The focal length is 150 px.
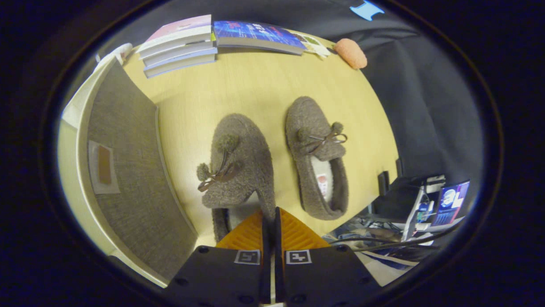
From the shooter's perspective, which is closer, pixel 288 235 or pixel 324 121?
pixel 288 235

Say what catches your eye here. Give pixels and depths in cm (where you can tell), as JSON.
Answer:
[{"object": "lit screen", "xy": [448, 202]}, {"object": "grey fabric-covered storage box", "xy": [129, 169]}, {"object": "pale wooden tabletop", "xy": [253, 85], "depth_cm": 26.8}]

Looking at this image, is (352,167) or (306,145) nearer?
(306,145)

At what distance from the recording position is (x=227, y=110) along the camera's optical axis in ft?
0.781

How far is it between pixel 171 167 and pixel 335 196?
266 mm

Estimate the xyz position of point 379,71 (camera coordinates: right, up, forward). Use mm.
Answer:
(754, 676, 650)

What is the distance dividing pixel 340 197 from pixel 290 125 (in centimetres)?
15.9

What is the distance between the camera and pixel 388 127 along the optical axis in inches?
16.74

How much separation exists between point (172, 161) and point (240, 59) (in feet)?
0.956

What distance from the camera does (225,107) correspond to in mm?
238

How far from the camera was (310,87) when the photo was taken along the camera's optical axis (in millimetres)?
321

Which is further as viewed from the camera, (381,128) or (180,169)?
(381,128)

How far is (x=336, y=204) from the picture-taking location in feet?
0.667

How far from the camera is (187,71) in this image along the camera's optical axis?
8.79 inches

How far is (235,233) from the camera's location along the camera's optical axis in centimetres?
9.4

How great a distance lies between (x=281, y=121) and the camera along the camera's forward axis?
26.7 centimetres

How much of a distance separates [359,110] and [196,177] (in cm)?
46.1

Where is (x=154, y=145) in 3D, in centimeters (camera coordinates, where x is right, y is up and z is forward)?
(-17.8, 1.5, 16.7)
